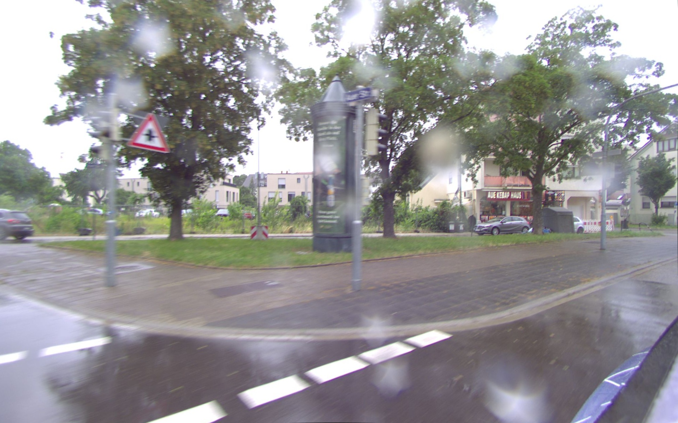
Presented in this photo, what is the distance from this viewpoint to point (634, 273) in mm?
8316

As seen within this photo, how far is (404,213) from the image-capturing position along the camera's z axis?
34559 mm

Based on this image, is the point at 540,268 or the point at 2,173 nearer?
the point at 540,268

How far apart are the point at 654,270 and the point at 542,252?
3091 millimetres

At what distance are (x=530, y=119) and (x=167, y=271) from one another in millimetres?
16178

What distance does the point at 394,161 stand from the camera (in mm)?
14574

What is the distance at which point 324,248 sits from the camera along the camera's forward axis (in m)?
10.4

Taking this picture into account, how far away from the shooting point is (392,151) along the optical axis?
1610 centimetres

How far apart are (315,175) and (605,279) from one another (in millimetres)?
7587

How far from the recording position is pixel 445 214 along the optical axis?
29.7m

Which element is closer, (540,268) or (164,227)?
(540,268)

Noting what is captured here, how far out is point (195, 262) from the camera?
8644 millimetres

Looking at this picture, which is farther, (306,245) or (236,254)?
(306,245)

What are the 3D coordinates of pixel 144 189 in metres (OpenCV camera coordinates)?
(-7.43, -0.66, 13.74)

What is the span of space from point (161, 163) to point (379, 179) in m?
9.34

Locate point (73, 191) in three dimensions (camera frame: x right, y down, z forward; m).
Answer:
(-51.00, -3.08, 68.52)

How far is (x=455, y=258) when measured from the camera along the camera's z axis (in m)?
9.67

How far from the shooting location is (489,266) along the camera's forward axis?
333 inches

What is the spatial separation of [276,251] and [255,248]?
1.42 meters

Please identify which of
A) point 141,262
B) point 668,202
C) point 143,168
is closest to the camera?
point 141,262

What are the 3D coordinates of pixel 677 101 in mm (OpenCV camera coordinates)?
(13906, -4148, 14223)

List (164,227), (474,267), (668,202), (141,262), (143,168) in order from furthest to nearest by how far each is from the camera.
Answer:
(668,202), (164,227), (143,168), (141,262), (474,267)

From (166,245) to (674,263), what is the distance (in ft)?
51.2
